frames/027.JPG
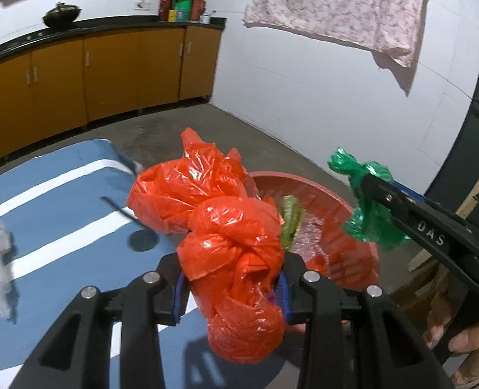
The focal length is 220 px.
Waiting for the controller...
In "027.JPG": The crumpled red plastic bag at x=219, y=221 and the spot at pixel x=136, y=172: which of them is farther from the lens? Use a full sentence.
Of the two, the crumpled red plastic bag at x=219, y=221 and the spot at pixel x=136, y=172, the farther is the spot at pixel x=136, y=172.
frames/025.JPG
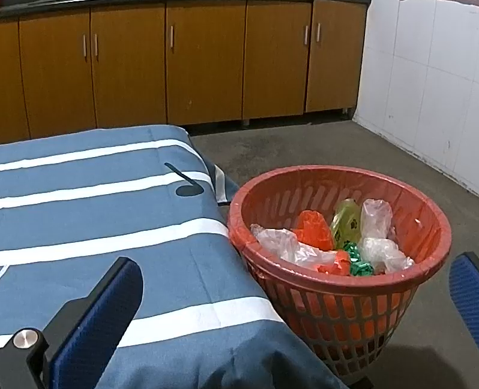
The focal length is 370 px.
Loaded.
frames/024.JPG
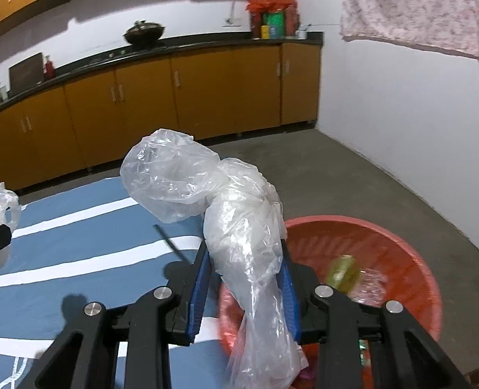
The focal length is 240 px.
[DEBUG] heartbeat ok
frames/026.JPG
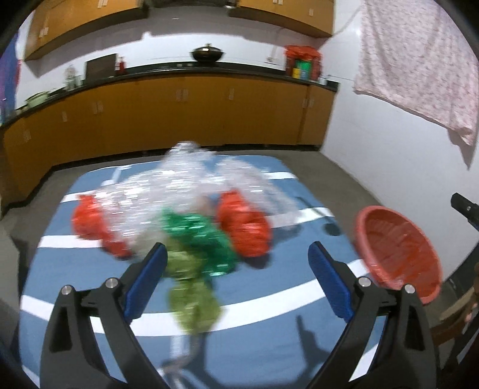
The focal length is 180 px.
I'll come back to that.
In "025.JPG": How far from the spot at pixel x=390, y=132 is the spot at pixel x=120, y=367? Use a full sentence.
The estimated distance from the spot at pixel x=390, y=132 to the spot at pixel x=120, y=367 is 1952 millimetres.
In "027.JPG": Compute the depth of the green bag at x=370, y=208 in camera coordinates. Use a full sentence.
The camera sees the green bag at x=370, y=208 at a depth of 165 millimetres.
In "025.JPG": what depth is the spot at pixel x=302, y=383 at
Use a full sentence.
The z-distance from the camera to the spot at pixel x=302, y=383 is 321 millimetres.
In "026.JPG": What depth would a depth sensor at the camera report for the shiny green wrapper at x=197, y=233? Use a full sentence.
The distance between the camera and the shiny green wrapper at x=197, y=233 comes out to 182 millimetres.
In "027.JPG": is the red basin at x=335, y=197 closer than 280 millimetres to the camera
No.
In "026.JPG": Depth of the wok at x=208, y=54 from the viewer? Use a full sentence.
The z-distance from the camera to the wok at x=208, y=54 is 1217 millimetres.
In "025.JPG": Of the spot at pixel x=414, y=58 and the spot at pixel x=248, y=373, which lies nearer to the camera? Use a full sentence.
Of the spot at pixel x=414, y=58 and the spot at pixel x=248, y=373, the lower depth value goes to the spot at pixel x=248, y=373.
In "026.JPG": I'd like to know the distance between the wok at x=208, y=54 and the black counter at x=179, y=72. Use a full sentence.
The direct distance between the wok at x=208, y=54 and the black counter at x=179, y=72 works out to 332 millimetres.
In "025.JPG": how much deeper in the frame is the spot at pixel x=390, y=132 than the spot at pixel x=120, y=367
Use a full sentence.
The distance from the camera to the spot at pixel x=390, y=132 exceeds that to the spot at pixel x=120, y=367 by 1653 millimetres.
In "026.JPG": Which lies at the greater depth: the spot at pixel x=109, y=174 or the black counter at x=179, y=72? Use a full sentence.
Ranking the spot at pixel x=109, y=174 and the black counter at x=179, y=72 by depth, the farther comes out as the black counter at x=179, y=72.
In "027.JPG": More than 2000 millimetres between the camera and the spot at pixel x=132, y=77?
No.
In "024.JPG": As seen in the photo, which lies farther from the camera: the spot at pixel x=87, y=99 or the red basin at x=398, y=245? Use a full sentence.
Of the spot at pixel x=87, y=99 and the red basin at x=398, y=245, the one farther from the camera is the spot at pixel x=87, y=99.
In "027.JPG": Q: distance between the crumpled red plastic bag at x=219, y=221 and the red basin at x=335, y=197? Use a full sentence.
The segment joining the crumpled red plastic bag at x=219, y=221 and the red basin at x=335, y=197 has a length of 328 millimetres.
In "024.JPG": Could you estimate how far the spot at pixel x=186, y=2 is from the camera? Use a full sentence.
The spot at pixel x=186, y=2 is at a depth of 1471 millimetres.
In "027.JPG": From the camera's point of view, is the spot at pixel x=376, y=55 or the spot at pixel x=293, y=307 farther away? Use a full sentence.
From the camera's viewpoint, the farther of the spot at pixel x=293, y=307 and the spot at pixel x=376, y=55 is the spot at pixel x=376, y=55.
